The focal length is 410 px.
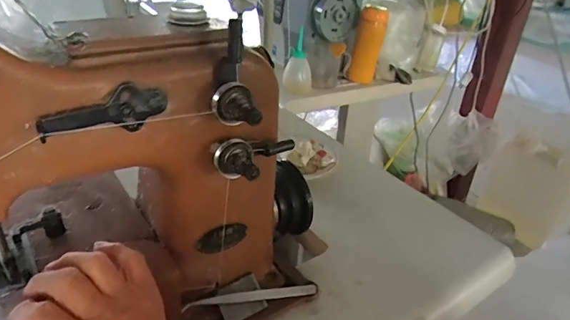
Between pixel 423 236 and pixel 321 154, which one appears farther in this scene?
pixel 321 154

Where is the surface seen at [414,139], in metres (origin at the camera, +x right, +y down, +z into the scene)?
(0.474, -0.074, 1.519)

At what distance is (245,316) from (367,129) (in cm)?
87.2

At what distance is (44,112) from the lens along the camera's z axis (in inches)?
9.97

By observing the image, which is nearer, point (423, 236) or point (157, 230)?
point (157, 230)

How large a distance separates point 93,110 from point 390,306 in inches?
16.48

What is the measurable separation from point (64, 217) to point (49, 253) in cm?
4.1

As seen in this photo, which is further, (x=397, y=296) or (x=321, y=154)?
(x=321, y=154)

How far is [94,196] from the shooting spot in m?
0.43

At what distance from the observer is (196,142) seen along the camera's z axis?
32.1cm

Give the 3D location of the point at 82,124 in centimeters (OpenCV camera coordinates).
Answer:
(-12.7, -2.2, 26.1)

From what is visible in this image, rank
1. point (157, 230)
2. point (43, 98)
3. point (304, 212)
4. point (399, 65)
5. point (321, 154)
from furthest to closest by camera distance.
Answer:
1. point (399, 65)
2. point (321, 154)
3. point (304, 212)
4. point (157, 230)
5. point (43, 98)

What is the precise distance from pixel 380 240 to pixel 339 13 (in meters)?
0.62

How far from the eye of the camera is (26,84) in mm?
241

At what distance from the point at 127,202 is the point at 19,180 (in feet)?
0.50

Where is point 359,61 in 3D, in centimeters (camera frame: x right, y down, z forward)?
(19.9, -26.3, 110.0)

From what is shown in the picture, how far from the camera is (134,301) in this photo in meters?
0.30

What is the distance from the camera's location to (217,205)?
367 millimetres

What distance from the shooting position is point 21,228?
348 millimetres

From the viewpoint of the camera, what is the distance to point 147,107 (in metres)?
0.28

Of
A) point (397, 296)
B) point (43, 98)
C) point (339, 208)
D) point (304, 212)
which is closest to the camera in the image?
point (43, 98)

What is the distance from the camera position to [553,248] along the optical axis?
2.845 feet

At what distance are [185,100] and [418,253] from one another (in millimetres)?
400
